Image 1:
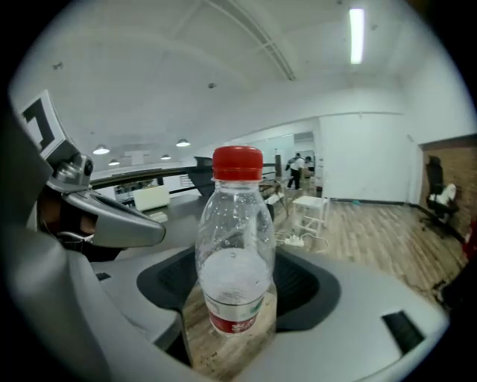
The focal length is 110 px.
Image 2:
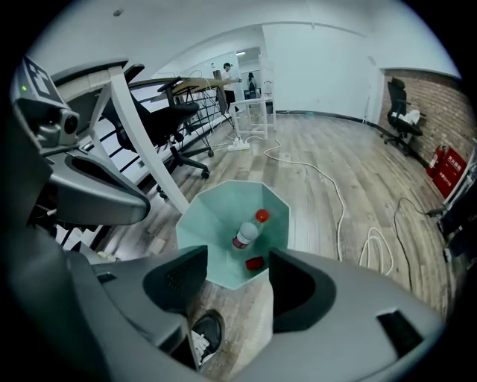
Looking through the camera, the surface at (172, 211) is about 64 centimetres away.
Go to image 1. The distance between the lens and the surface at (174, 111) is 295 centimetres.
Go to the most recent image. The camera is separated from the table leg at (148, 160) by 35 centimetres.
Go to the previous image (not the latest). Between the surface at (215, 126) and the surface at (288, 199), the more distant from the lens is the surface at (215, 126).
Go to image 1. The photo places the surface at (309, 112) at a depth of 210 centimetres.
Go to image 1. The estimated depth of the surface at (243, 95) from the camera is 293 centimetres.
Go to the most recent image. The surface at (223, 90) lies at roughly 207 centimetres from the camera.
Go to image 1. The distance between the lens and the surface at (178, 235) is 30 centimetres.
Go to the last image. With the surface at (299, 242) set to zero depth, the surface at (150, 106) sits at 52 centimetres.
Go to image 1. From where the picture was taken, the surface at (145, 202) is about 53 centimetres away.
